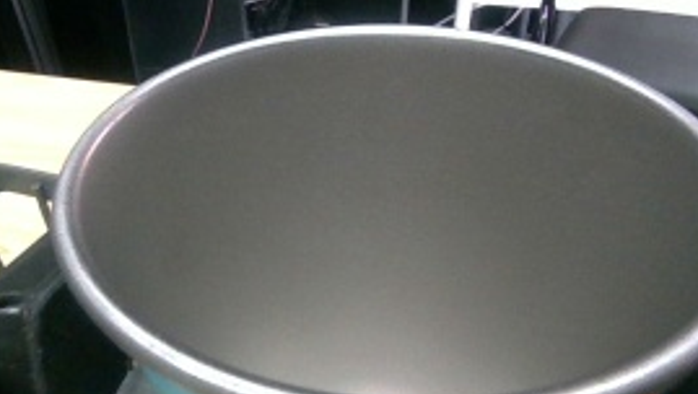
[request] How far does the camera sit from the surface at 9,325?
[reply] 61 millimetres
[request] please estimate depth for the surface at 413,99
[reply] 114 millimetres
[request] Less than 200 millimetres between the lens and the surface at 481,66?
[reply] yes
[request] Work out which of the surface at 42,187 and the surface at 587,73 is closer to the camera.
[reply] the surface at 587,73
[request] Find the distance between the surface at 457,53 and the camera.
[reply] 108 millimetres
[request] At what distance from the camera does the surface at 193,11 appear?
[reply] 1425 millimetres
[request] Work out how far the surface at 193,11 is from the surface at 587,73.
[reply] 1472 millimetres
